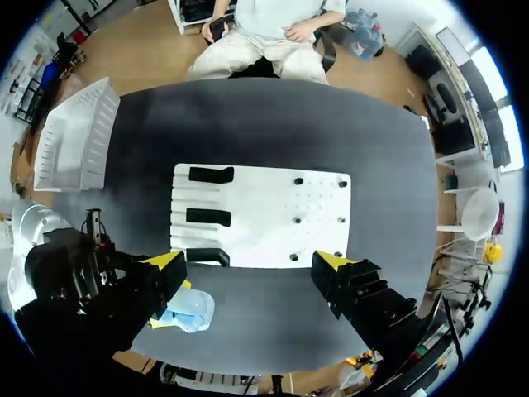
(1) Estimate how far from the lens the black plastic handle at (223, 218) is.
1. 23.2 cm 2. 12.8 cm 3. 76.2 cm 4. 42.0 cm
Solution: 1. 23.2 cm
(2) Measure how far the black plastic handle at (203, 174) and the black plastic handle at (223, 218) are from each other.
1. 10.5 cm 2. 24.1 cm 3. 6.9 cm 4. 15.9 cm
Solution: 3. 6.9 cm
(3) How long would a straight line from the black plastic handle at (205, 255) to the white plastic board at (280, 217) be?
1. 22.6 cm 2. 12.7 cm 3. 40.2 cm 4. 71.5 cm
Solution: 2. 12.7 cm
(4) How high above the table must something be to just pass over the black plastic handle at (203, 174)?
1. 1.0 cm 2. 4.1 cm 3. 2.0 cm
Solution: 2. 4.1 cm
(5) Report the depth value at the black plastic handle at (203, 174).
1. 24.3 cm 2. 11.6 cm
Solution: 1. 24.3 cm
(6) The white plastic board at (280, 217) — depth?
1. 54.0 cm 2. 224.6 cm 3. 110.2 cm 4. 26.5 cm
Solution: 4. 26.5 cm
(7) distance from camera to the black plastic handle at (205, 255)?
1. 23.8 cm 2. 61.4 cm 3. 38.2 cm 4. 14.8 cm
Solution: 1. 23.8 cm
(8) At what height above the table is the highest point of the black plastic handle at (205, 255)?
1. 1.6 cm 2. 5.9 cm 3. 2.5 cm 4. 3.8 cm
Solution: 4. 3.8 cm
